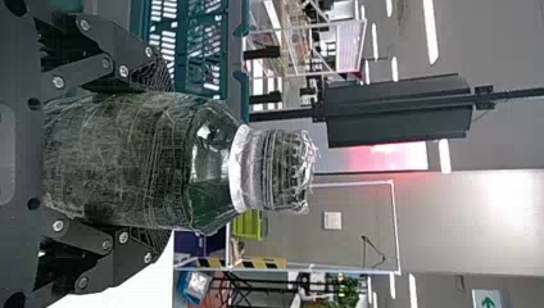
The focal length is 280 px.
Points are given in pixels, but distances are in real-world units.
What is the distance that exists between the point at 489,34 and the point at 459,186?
71.05 inches

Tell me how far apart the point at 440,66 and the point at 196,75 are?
409.4 cm

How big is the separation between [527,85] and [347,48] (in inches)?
59.29

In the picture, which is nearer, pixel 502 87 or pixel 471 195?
pixel 471 195

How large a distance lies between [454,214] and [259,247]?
143.1 cm

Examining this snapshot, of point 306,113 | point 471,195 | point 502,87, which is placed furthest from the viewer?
point 502,87

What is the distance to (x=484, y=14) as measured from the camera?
2.814 m

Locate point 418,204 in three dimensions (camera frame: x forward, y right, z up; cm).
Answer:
(198.0, 101.9, -37.1)

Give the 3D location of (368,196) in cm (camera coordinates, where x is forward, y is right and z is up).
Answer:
(205.0, 68.3, -32.6)

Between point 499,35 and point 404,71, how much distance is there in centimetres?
271.3

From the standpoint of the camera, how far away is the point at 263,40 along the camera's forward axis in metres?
2.048

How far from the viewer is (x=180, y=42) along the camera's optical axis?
57.9cm

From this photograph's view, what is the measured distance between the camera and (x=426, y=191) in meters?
1.981

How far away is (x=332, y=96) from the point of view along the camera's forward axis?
151.6cm

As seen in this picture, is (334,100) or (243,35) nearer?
(243,35)

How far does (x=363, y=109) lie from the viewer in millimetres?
1406

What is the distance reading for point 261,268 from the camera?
206.4 centimetres

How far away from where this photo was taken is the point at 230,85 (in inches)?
21.26

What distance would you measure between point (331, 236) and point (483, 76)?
2.311 m

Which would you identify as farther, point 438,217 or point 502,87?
point 502,87

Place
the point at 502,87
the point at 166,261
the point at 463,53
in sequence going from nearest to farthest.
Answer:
1. the point at 166,261
2. the point at 502,87
3. the point at 463,53

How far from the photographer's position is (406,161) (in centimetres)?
210.1

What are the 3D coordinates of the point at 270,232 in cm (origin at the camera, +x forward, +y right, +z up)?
(218.7, -4.8, -62.9)
